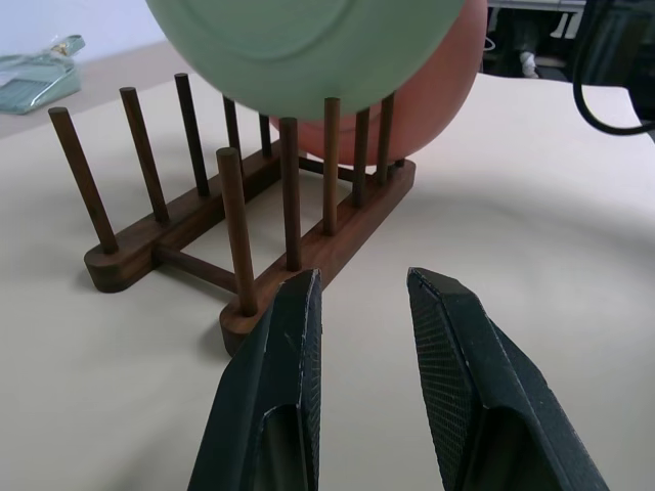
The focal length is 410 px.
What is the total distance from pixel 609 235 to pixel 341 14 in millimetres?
229

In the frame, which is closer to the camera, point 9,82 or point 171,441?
point 171,441

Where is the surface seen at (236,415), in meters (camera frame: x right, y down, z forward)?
(-0.013, 0.025, 0.059)

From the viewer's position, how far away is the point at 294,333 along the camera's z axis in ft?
0.23

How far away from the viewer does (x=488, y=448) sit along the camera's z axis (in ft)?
0.20

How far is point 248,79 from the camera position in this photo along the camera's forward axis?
0.705 feet

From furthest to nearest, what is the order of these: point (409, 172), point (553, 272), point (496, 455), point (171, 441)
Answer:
point (409, 172) → point (553, 272) → point (171, 441) → point (496, 455)

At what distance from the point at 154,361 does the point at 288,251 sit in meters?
0.08

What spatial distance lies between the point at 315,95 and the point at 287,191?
0.187 feet

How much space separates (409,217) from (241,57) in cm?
15.1

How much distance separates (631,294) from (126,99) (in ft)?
0.97

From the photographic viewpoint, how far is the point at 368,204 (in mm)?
270

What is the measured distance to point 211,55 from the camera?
0.22 metres

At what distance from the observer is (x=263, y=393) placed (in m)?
0.06

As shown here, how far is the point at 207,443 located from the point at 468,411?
1.52 inches

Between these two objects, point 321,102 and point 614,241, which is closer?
point 321,102

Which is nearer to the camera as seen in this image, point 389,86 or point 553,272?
point 389,86

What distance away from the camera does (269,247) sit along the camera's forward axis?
0.26 meters

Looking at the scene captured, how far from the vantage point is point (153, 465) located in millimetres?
147

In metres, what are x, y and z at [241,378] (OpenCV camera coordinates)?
(-0.014, 0.021, 0.065)

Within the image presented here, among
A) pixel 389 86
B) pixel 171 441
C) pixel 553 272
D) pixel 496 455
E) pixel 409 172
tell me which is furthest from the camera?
pixel 409 172

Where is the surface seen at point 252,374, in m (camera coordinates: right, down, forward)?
(-0.012, 0.020, 0.065)

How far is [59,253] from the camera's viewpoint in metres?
0.25
